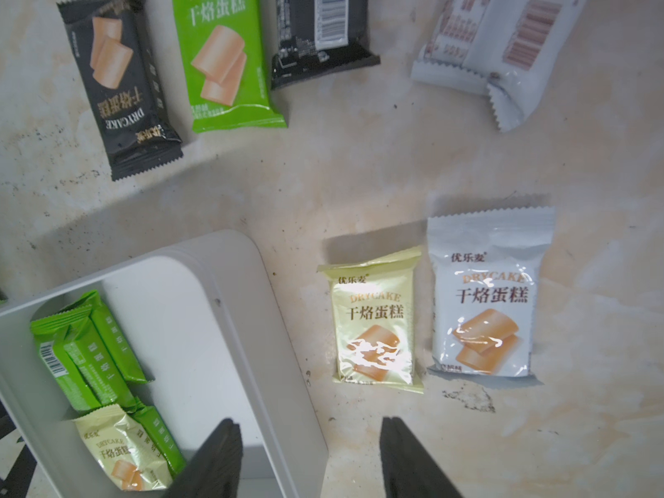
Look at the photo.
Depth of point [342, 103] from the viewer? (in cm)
about 14.7 centimeters
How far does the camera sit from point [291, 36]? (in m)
about 0.129 meters
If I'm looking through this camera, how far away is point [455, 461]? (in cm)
about 18.4 centimeters
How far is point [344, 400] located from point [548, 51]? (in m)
about 0.197 meters
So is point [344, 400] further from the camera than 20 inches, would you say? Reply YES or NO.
NO
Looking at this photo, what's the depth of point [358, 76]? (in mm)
about 143 millimeters
